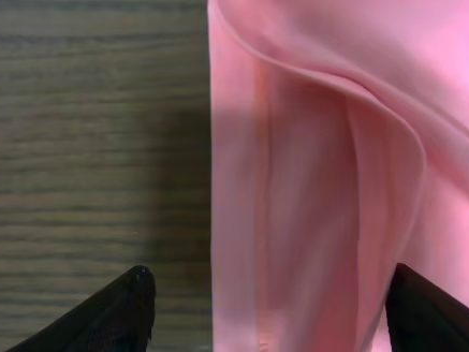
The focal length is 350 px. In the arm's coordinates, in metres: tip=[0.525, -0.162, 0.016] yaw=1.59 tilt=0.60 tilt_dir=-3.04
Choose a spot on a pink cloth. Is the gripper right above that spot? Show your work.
Pink cloth: pixel (408, 76)
Spot straight below the gripper: (262, 271)
Offset right in the picture ≈ 0.048 m
Offset up in the picture ≈ 0.064 m
Picture right, in the arm's axes = (cos(yaw), sin(yaw)) = (cos(1.59), sin(1.59)) = (-0.019, 1.000)
Picture up, in the arm's axes = (-sin(yaw), cos(yaw)) = (-1.000, -0.019)
Move = offset right × picture right + offset up × picture up = 0.048 × (-0.019, 1.000) + 0.064 × (-1.000, -0.019) = (-0.065, 0.047) m
New position = tip + move = (0.525, -0.162) + (-0.065, 0.047) = (0.460, -0.115) m
Distance to move = √((-0.065)² + 0.047²) = 0.080 m
Lined up (within 0.02 m)? 0.080 ≥ 0.02, so no
